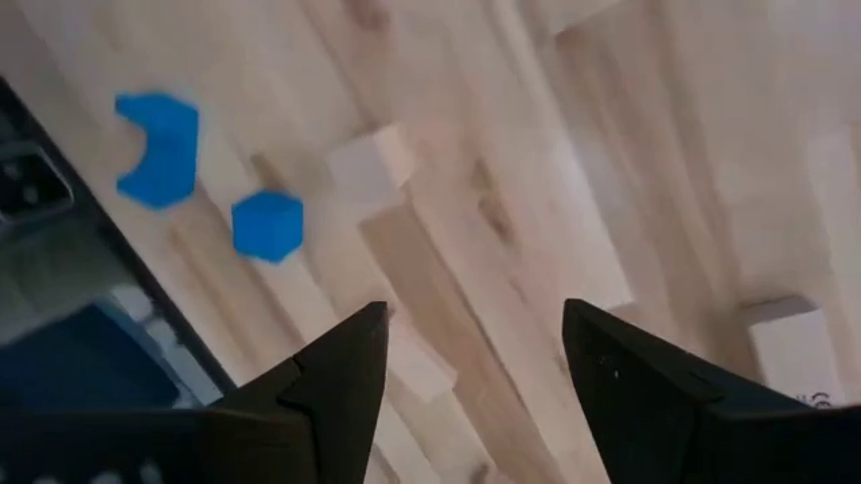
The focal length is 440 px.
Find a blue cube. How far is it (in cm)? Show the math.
Position in the image: (267, 223)
Endpoints: (232, 226), (303, 226)
Span in the image = 303 − 232 = 71 px
Physical span ≈ 4.0 cm
Distance = focal length × physical span / span in the image = 440 × 4.0 / 71 = 24.8 cm
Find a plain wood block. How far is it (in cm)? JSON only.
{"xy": [370, 166], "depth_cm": 21.4}
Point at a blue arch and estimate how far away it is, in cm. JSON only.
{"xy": [159, 149], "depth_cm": 26.5}
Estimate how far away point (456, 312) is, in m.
0.28
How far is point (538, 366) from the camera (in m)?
0.28
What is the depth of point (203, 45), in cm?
24.3
